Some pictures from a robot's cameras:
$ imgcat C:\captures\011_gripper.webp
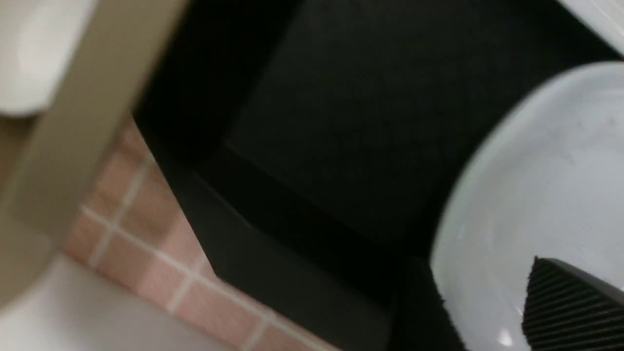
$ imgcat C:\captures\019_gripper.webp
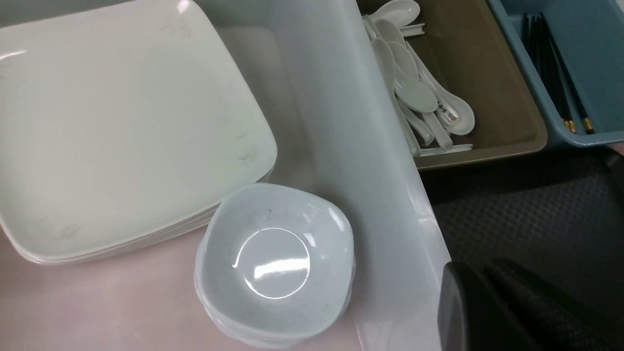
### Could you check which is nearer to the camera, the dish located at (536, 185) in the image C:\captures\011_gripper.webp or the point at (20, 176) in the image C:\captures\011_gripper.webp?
point at (20, 176) in the image C:\captures\011_gripper.webp

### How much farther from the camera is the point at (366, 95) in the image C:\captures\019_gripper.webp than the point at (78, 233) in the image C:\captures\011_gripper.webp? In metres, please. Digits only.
0.187

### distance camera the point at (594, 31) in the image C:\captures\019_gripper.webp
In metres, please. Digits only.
0.664

